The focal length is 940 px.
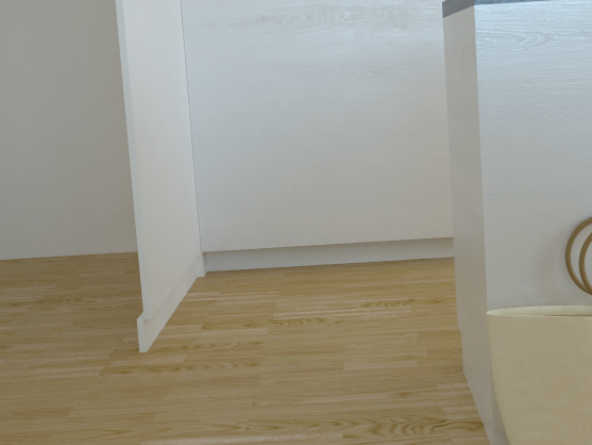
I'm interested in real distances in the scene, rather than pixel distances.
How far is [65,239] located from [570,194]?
3020 mm

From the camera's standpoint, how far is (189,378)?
2564mm

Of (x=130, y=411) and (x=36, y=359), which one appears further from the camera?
(x=36, y=359)

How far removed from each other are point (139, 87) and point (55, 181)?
1.68m

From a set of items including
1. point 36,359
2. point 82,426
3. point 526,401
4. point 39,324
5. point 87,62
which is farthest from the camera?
point 87,62

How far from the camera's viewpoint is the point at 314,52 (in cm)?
360

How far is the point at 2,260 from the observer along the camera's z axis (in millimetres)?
4417

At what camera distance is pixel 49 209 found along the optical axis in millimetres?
4379

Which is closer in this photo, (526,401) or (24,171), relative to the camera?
(526,401)

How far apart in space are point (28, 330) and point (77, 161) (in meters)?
1.33

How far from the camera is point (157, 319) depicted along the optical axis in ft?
9.86

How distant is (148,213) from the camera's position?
2847 mm

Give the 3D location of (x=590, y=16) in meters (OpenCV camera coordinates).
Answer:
(0.57, -0.40, 1.78)

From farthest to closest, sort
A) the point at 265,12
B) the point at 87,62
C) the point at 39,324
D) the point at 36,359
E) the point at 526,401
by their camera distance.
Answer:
1. the point at 87,62
2. the point at 265,12
3. the point at 39,324
4. the point at 36,359
5. the point at 526,401

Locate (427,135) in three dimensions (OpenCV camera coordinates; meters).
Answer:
(0.51, -0.34, 3.63)

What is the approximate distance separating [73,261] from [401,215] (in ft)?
5.03

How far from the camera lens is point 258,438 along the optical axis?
6.97 ft

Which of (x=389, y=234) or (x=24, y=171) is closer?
(x=389, y=234)

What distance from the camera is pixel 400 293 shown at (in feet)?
10.8

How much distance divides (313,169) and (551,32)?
1.94 m

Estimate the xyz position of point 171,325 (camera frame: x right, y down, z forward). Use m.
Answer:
(-0.40, 0.33, 3.10)

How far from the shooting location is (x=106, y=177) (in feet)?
14.2

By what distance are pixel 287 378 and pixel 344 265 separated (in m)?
1.32
